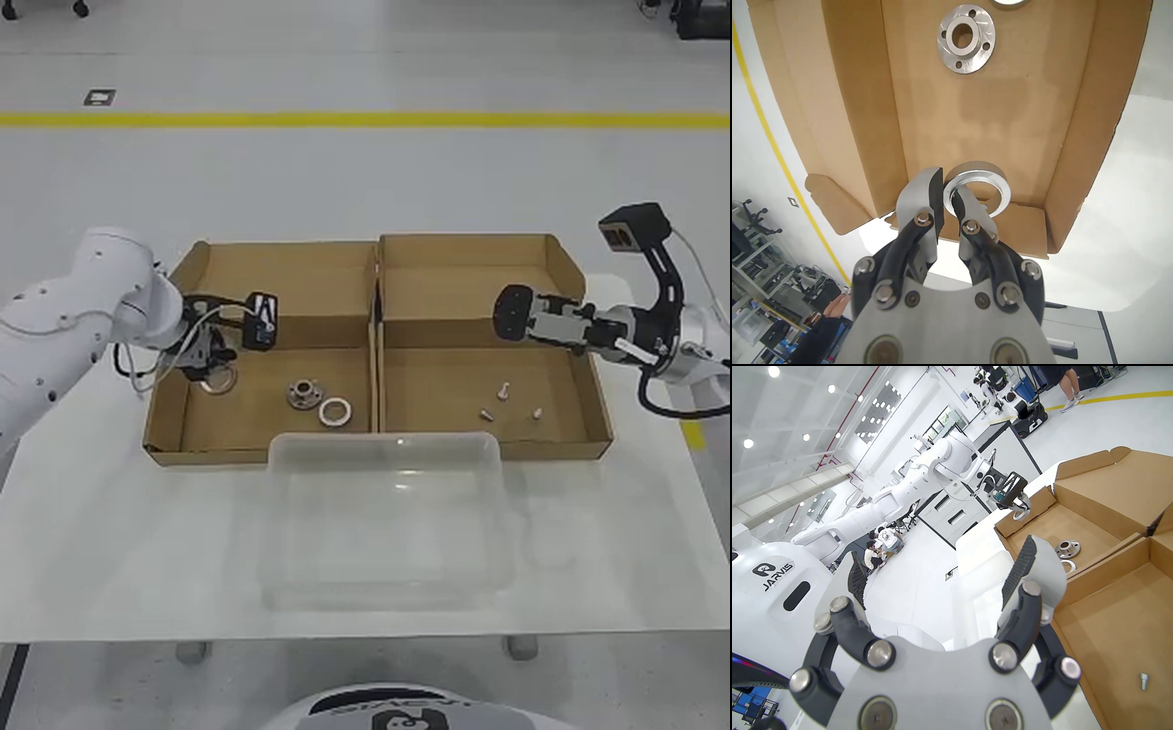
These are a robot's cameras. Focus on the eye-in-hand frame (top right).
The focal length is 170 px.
Question: distance from the spot at pixel <797, 225> to the spot at pixel <1056, 295> in centimetres?
Answer: 263

Question: Using depth, how far is the spot at pixel <1078, 94> from the spot at pixel <1093, 244> in centimetres?
Answer: 21

Question: Depth of the spot at pixel <1056, 295> from the viewer in centimetres?
Answer: 31

Question: I'd like the distance from the camera to the spot at pixel <1044, 223>. Answer in centimetres.
Answer: 19

